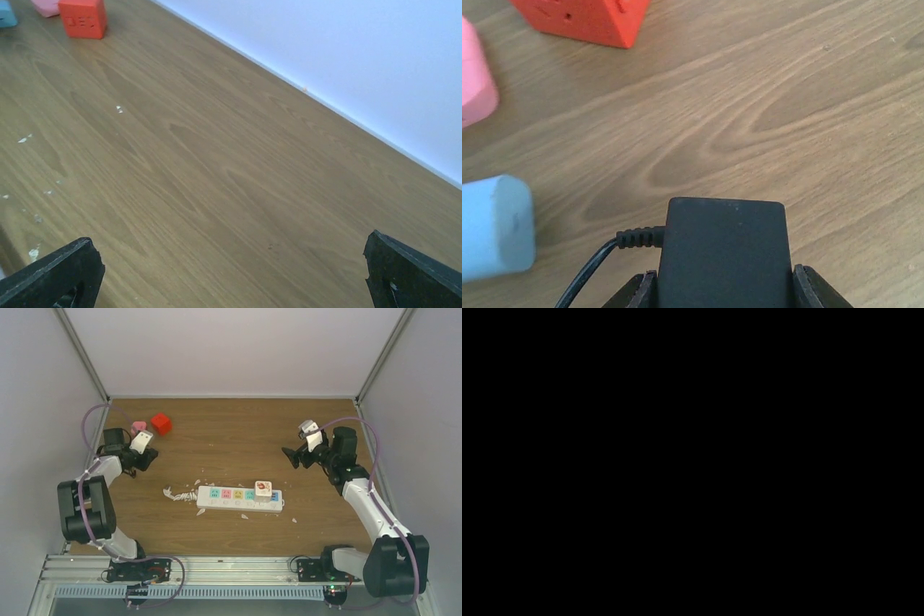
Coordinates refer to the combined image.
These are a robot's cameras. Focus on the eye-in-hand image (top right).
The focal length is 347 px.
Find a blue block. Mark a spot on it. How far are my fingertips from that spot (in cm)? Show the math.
Where the fingertips would meet: pixel (723, 293), depth ≈ 9.5 cm
Blue block: pixel (480, 228), depth ≈ 14.1 cm
Forward = object depth - fingertip depth = 14.1 - 9.5 = 4.6 cm
Right of the fingertips ≈ -10.0 cm
Down from the fingertips ≈ -0.9 cm
Distance = √(forward² + right² + down²) = √(4.6² + (-10.0)² + (-0.9)²) = 11.0 cm
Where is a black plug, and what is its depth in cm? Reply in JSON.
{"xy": [722, 258], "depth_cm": 8.9}
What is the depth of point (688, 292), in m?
0.084
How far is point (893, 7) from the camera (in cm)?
19.6
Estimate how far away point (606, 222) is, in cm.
16.7
